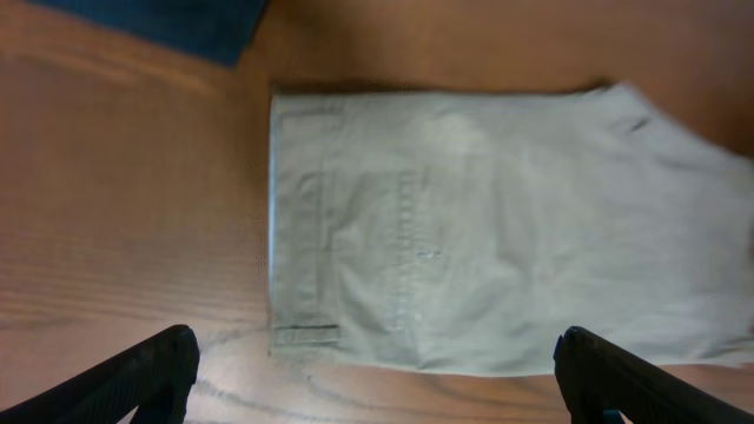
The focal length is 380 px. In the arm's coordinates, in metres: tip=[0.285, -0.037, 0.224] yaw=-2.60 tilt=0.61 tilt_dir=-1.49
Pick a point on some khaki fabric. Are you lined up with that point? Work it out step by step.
Khaki fabric: pixel (493, 219)
Spot straight below the gripper: (293, 275)
Offset right in the image: about 0.188 m
Offset up in the image: about 0.051 m
Image right, in the arm's axes = (cos(yaw), sin(yaw)) = (cos(-2.60), sin(-2.60)) = (-0.857, -0.516)
Image up, in the arm's axes = (-sin(yaw), cos(yaw)) = (0.516, -0.857)
Move = offset right * image right + offset up * image up = 0.188 * (-0.857, -0.516) + 0.051 * (0.516, -0.857) = (-0.135, -0.141) m
New position = tip + move = (0.285, -0.037) + (-0.135, -0.141) = (0.150, -0.178) m
Length of the move = sqrt((-0.135)^2 + (-0.141)^2) = 0.195 m
Lined up (within 0.02 m)? 0.195 >= 0.02, so no
